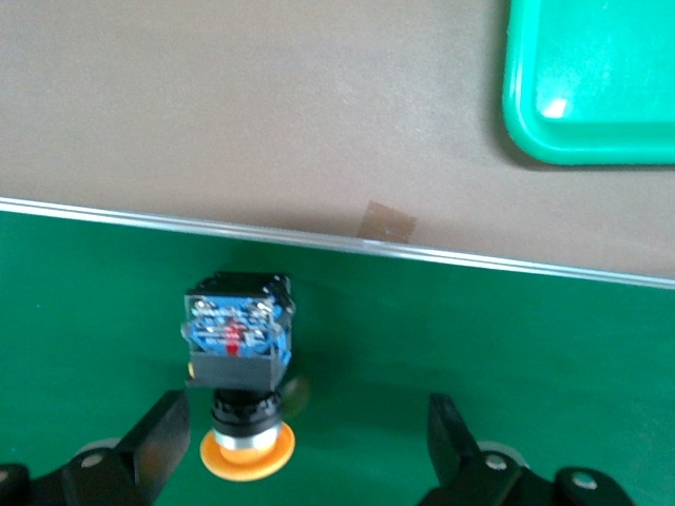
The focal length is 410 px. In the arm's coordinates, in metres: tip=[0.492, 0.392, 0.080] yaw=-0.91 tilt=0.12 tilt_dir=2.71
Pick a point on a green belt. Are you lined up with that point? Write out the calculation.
Green belt: pixel (443, 326)
Going straight down, the gripper lands at: (320, 380)
Offset right in the image: about 0.053 m
Offset up in the image: about 0.027 m
Image right, in the arm's axes = (cos(yaw), sin(yaw)) = (cos(-0.91), sin(-0.91)) = (0.614, -0.790)
Image up, in the arm's axes = (-sin(yaw), cos(yaw)) = (0.790, 0.614)
Move = offset right * image right + offset up * image up = 0.053 * (0.614, -0.790) + 0.027 * (0.790, 0.614) = (0.054, -0.025) m
New position = tip + move = (0.492, 0.392) + (0.054, -0.025) = (0.546, 0.367) m
Distance to move = sqrt(0.054^2 + (-0.025)^2) = 0.060 m
Lined up (within 0.02 m)? 0.060 >= 0.02, so no
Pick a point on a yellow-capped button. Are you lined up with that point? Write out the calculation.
Yellow-capped button: pixel (240, 368)
Going straight down, the gripper lands at: (320, 380)
Offset right in the image: about -0.025 m
Offset up in the image: about 0.020 m
Image right, in the arm's axes = (cos(yaw), sin(yaw)) = (cos(-0.91), sin(-0.91)) = (0.614, -0.790)
Image up, in the arm's axes = (-sin(yaw), cos(yaw)) = (0.790, 0.614)
Move = offset right * image right + offset up * image up = -0.025 * (0.614, -0.790) + 0.020 * (0.790, 0.614) = (0.000, 0.032) m
New position = tip + move = (0.492, 0.392) + (0.000, 0.032) = (0.492, 0.424) m
Distance to move = sqrt(0.000^2 + 0.032^2) = 0.032 m
Lined up (within 0.02 m)? 0.032 >= 0.02, so no
